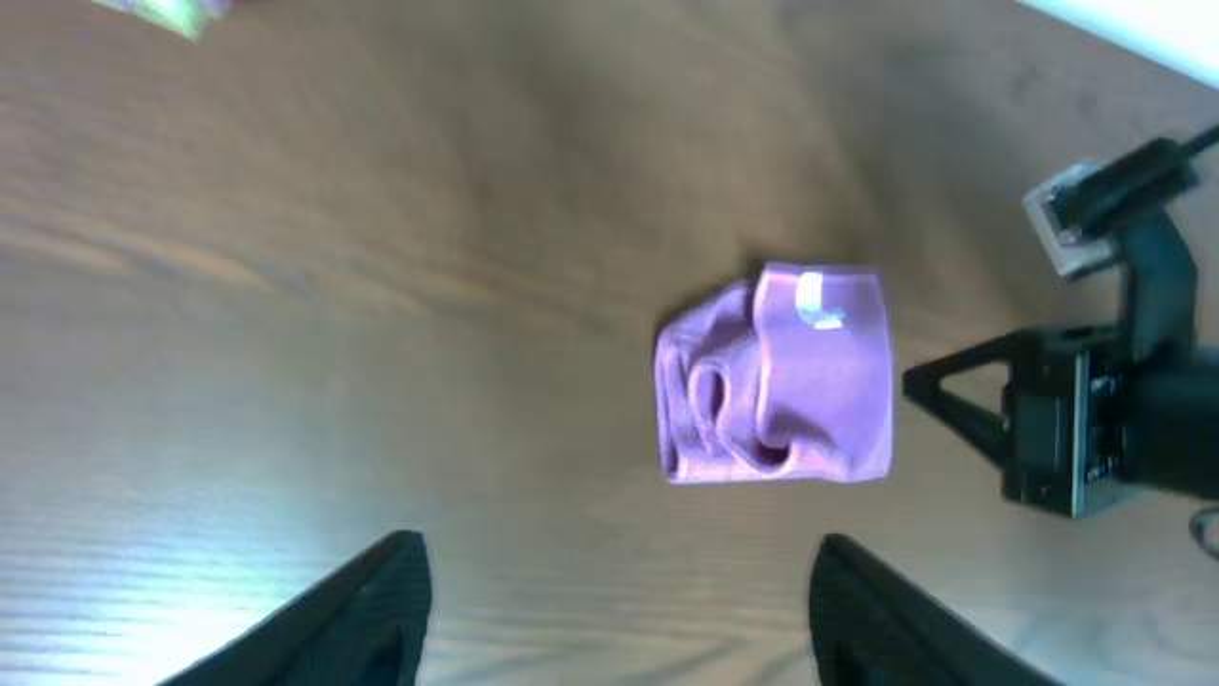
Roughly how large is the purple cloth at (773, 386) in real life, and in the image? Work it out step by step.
True size ≈ 13.6 cm
Edges: (772, 263), (775, 479)
Size in pixels = √((775 − 772)² + (479 − 263)²) = 216 px
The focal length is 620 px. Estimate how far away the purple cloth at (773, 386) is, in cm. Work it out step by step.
Distance = focal length × true size / size in pixels = 620 × 13.6 / 216 = 39.0 cm
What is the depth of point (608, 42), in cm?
39.1
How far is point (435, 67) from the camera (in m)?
0.347
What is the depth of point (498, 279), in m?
0.349
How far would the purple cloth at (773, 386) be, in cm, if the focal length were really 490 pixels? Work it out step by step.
Distance = focal length × true size / size in pixels = 490 × 13.6 / 216 = 30.9 cm
